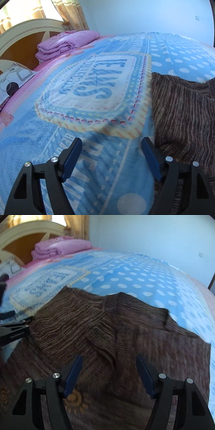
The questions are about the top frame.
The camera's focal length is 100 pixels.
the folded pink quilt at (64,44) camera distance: 62cm
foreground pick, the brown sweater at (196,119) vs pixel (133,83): the brown sweater at (196,119)
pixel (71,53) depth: 54cm
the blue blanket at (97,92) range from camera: 20cm
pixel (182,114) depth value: 12cm
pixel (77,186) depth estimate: 9cm
